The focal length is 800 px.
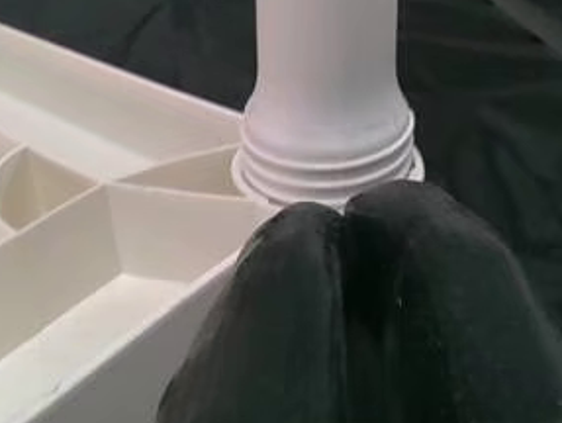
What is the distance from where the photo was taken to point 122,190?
0.197 metres

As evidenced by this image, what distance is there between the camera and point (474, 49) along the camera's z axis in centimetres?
37.5

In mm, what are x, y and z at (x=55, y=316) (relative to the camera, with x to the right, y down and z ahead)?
(-55, 25, 195)

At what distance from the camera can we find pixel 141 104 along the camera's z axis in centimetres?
24.1

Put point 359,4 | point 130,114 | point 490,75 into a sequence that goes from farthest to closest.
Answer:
point 490,75 → point 130,114 → point 359,4

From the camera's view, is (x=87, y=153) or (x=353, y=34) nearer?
(x=353, y=34)

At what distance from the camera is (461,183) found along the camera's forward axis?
274mm

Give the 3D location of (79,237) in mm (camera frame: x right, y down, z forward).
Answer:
(-50, 6, 195)

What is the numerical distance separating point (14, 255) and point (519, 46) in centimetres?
28.4

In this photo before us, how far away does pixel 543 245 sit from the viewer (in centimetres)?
24.7

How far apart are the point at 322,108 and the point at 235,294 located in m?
0.109

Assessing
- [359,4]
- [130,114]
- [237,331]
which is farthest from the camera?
[130,114]

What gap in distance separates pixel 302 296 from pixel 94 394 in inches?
3.72

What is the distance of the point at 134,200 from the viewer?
19.7 centimetres

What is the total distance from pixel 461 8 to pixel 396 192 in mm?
357

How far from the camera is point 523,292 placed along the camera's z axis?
0.068 metres

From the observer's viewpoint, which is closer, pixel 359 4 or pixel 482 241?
pixel 482 241

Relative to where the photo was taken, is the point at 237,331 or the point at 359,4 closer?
the point at 237,331

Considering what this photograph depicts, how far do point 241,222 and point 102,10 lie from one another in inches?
9.71

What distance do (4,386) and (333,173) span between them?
88mm

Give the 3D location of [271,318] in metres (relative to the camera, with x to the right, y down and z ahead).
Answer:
(-0.001, 0.009, 0.068)

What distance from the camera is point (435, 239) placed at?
7.5 cm

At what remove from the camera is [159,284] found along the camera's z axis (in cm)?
20.9
